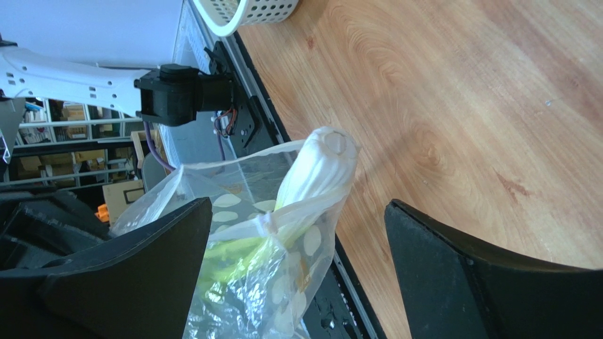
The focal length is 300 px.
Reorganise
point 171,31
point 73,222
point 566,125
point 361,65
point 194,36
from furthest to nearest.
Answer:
1. point 171,31
2. point 194,36
3. point 361,65
4. point 73,222
5. point 566,125

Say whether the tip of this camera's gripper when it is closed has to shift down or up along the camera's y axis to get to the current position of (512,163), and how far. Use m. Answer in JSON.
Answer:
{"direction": "up", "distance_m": 0.021}

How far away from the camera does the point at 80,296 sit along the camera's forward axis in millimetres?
61

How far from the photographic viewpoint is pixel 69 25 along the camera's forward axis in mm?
634

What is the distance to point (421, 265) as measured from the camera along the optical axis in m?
0.103

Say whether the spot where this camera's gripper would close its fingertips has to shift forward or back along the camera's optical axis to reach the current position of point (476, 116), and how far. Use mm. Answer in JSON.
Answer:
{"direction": "forward", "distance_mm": 78}

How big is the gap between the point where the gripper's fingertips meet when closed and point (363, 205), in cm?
20.1

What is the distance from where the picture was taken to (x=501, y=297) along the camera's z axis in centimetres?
6.2

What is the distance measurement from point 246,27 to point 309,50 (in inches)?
6.60

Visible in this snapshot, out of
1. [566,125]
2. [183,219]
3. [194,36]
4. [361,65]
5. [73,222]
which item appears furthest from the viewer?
[194,36]

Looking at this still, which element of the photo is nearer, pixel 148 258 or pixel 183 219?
pixel 148 258

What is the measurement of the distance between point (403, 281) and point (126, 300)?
98 mm

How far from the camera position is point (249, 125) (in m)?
0.499

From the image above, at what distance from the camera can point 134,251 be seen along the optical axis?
0.084 metres

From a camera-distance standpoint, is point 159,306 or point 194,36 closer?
point 159,306

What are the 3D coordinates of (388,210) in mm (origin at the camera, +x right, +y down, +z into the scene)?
(43, 20, 143)

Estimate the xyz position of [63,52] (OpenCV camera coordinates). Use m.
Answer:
(-0.528, -0.262, 0.678)

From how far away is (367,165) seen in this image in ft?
1.055

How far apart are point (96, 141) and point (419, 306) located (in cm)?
532.1

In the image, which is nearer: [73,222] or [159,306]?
[159,306]

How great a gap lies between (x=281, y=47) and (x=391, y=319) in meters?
0.362

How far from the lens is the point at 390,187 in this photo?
30.2 centimetres

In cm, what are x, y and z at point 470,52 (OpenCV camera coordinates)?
(12.9, -8.7, 22.4)

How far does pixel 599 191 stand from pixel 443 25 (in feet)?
0.504

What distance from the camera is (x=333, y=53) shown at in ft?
1.106

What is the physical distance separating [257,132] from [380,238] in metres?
0.262

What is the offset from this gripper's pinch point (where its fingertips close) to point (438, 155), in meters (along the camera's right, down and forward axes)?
(0.120, -0.028, 0.107)
